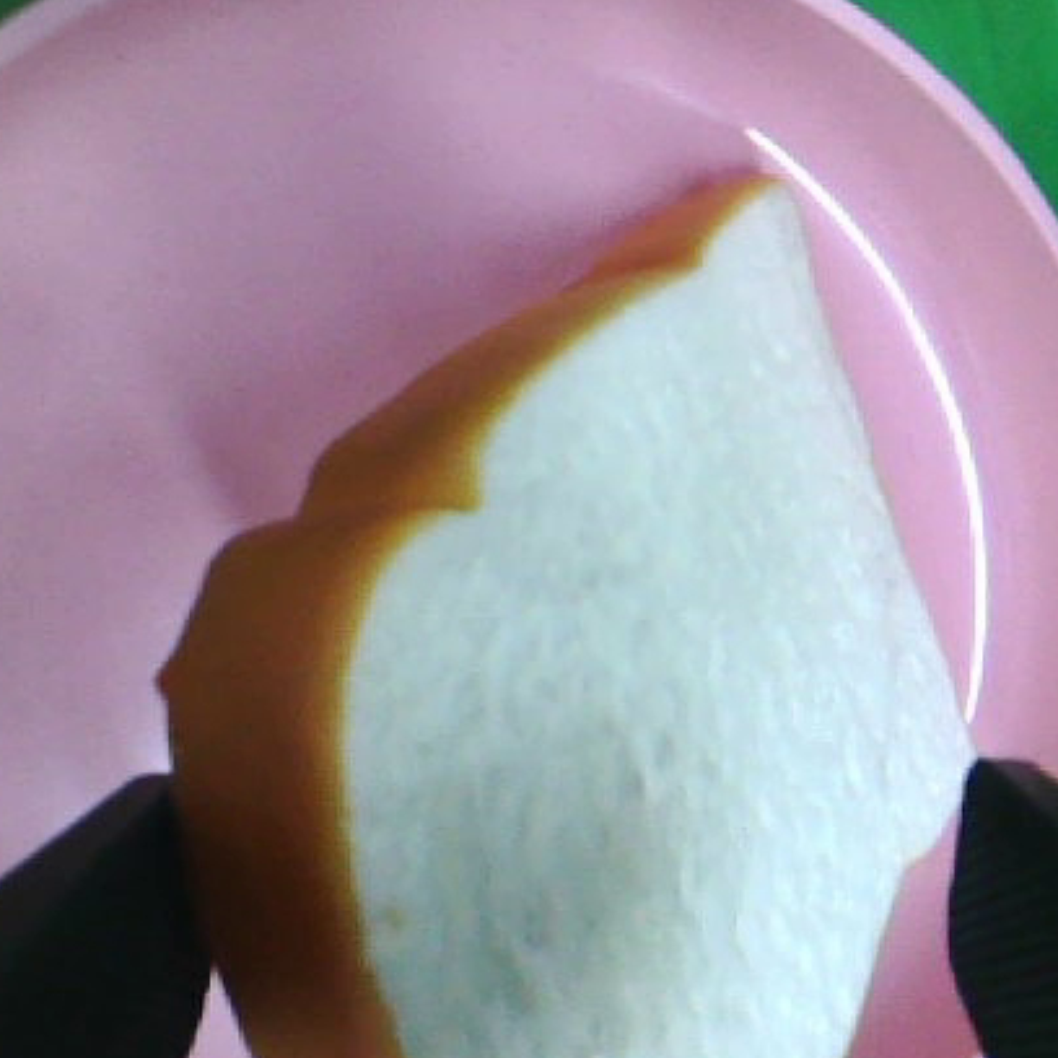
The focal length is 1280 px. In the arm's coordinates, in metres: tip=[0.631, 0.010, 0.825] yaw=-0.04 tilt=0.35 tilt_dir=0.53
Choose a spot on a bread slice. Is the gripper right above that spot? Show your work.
Bread slice: pixel (527, 1012)
Where the gripper would land: (409, 633)
Offset right in the image ≈ -0.009 m (measured parallel to the ground, though from here the point appears right of the landing spot)
Offset up in the image ≈ -0.006 m
Image right, in the arm's axes = (cos(yaw), sin(yaw)) = (cos(-0.04), sin(-0.04)) = (0.999, -0.040)
Image up, in the arm's axes = (-sin(yaw), cos(yaw)) = (0.040, 0.999)
Move = offset right · image right + offset up · image up = -0.009 · (0.999, -0.040) + (-0.006) · (0.040, 0.999) = (-0.009, -0.006) m
Goal = tip + move = (0.631, 0.010) + (-0.009, -0.006) = (0.622, 0.004) m
Distance to move = √((-0.009)² + (-0.006)²) = 0.011 m
Lined up (within 0.02 m)? 0.011 < 0.02, so yes
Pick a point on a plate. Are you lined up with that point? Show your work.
Plate: pixel (73, 320)
Where the gripper would land: (409, 633)
Offset right in the image ≈ -0.046 m
Offset up in the image ≈ 0.048 m
Image right, in the arm's axes = (cos(yaw), sin(yaw)) = (cos(-0.04), sin(-0.04)) = (0.999, -0.040)
Image up, in the arm's axes = (-sin(yaw), cos(yaw)) = (0.040, 0.999)
Move = offset right · image right + offset up · image up = -0.046 · (0.999, -0.040) + 0.048 · (0.040, 0.999) = (-0.044, 0.050) m
Goal = tip + move = (0.631, 0.010) + (-0.044, 0.050) = (0.587, 0.060) m
Distance to move = √((-0.044)² + 0.050²) = 0.067 m
Lined up (within 0.02 m)? 0.067 ≥ 0.02, so no
